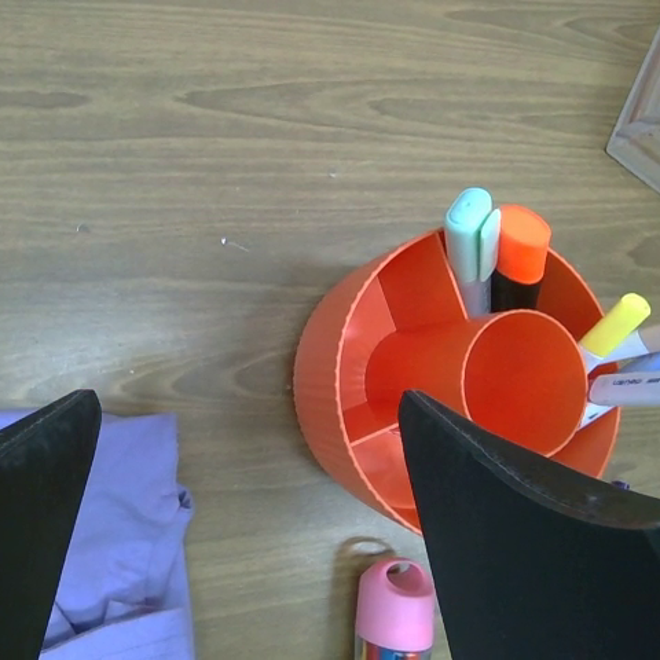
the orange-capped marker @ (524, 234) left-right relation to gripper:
right
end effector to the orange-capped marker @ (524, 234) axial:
96 mm
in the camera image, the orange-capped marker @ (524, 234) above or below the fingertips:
above
